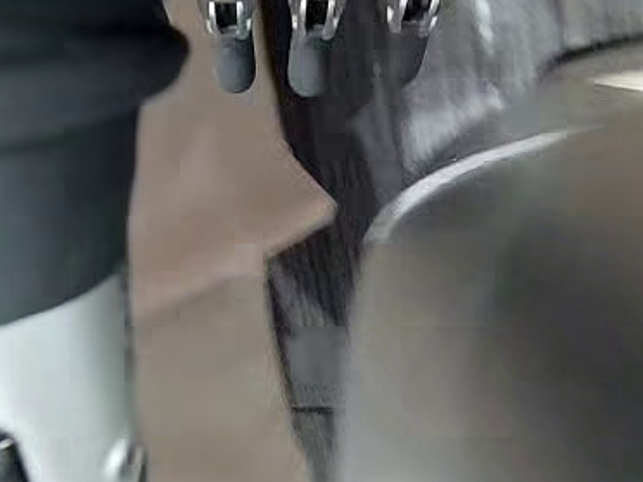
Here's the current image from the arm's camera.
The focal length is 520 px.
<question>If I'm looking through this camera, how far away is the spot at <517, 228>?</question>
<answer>10.7 cm</answer>
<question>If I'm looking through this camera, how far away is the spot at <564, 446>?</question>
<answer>7.8 cm</answer>
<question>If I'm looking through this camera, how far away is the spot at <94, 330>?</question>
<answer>6.5 cm</answer>
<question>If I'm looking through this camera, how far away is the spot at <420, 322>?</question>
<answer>10.3 cm</answer>
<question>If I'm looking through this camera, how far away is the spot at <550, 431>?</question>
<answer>8.1 cm</answer>
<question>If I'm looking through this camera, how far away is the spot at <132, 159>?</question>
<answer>6.2 cm</answer>
